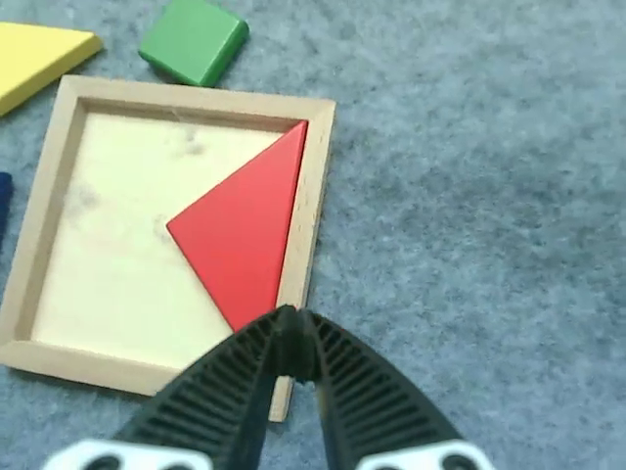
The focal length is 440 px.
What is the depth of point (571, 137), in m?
0.165
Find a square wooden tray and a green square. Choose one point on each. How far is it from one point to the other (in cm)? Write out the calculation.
Square wooden tray: at (108, 307), depth ≈ 17.5 cm
Green square: at (197, 38), depth ≈ 18.5 cm
Offset across the image ≈ 11.5 cm
Depth offset = 18.5 - 17.5 = 1.0 cm
Total distance = sqrt(offset across the image^2 + depth offset^2) = sqrt(11.5^2 + 1.0^2) = 11.5 cm
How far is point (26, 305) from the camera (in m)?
0.176
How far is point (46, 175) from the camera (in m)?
0.183
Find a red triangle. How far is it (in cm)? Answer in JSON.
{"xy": [231, 234], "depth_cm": 16.7}
